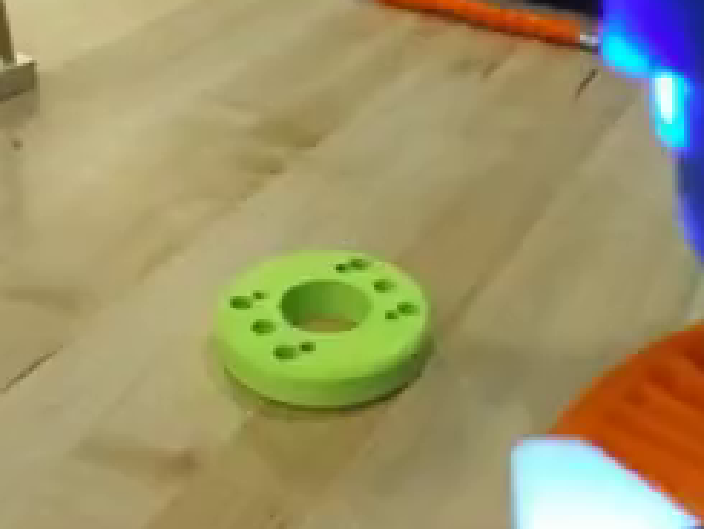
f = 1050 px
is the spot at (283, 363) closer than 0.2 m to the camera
no
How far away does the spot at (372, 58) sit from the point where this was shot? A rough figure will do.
~0.70 m
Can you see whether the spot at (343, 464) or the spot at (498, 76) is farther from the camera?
the spot at (498, 76)
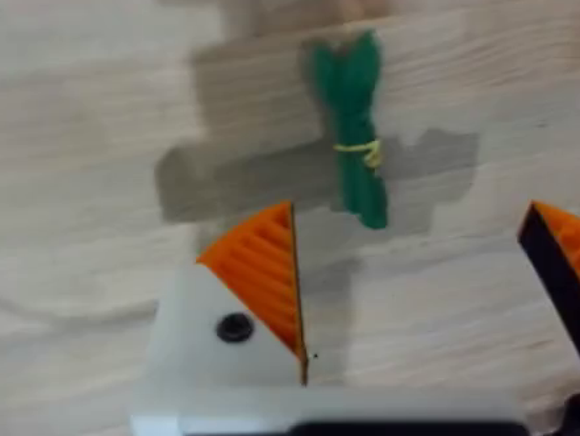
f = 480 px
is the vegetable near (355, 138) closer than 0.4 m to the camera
yes
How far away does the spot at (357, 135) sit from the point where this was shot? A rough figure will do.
~0.26 m
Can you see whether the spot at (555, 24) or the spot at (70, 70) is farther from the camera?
the spot at (555, 24)
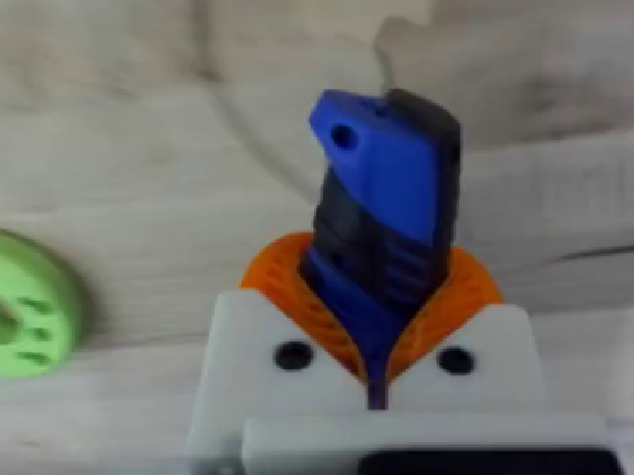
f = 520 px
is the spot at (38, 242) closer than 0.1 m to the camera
no
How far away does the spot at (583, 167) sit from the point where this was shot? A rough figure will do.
~0.22 m
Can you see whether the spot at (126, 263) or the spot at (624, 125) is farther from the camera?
the spot at (126, 263)
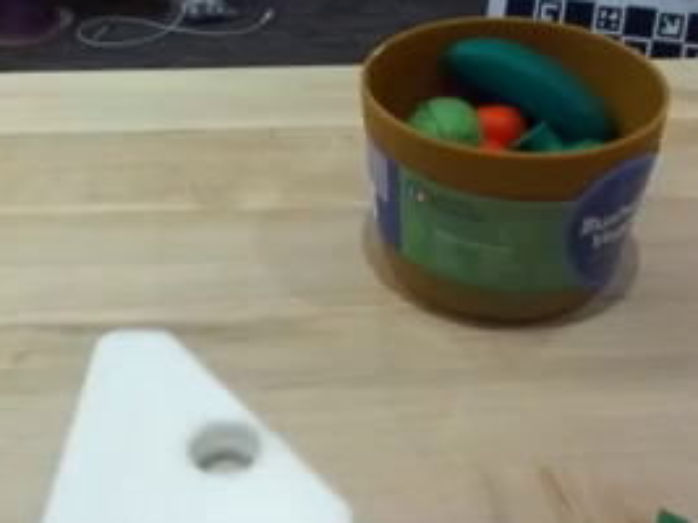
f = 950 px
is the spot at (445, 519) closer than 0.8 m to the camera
yes
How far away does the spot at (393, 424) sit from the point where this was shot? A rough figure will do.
~0.40 m
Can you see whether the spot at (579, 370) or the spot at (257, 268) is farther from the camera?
the spot at (257, 268)
